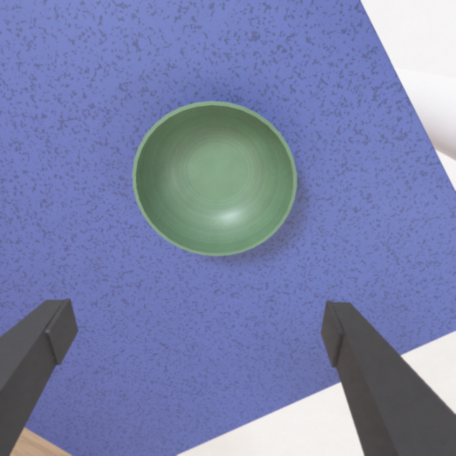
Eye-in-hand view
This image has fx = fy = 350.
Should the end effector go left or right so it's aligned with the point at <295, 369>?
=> right
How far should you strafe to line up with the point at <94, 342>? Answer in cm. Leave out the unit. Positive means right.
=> -16.8
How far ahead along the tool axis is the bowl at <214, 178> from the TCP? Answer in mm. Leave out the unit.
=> 233
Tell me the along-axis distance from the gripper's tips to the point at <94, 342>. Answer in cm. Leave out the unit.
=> 24.4
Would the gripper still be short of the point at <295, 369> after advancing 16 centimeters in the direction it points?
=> Yes.
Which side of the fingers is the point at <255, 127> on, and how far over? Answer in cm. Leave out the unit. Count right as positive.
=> 3.4
